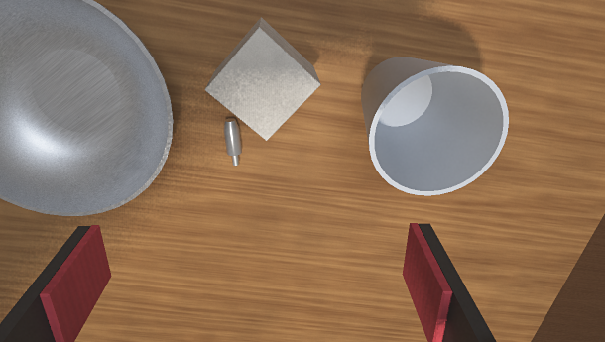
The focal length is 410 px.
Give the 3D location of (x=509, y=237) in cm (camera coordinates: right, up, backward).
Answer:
(19.0, -6.1, -38.4)

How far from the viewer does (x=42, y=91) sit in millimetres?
288

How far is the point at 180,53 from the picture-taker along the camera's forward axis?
286mm

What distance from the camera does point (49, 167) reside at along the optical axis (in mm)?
301

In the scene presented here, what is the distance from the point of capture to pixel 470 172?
0.835 ft

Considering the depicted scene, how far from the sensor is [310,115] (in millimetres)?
316

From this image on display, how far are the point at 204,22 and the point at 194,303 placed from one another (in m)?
0.264

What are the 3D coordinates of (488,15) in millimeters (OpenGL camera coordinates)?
(132, 111, -290)

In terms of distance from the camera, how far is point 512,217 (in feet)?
1.227

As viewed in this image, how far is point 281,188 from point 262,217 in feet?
0.108

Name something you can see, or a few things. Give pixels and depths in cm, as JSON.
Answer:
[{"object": "block", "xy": [263, 79], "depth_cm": 24.8}, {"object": "plug", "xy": [232, 140], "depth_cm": 30.8}, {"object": "cup", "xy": [431, 124], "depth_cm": 30.3}, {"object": "bowl", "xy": [42, 96], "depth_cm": 29.0}]

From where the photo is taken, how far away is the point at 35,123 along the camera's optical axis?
0.976ft

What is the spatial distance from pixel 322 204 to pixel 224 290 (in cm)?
13.1

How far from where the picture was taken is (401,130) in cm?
31.5
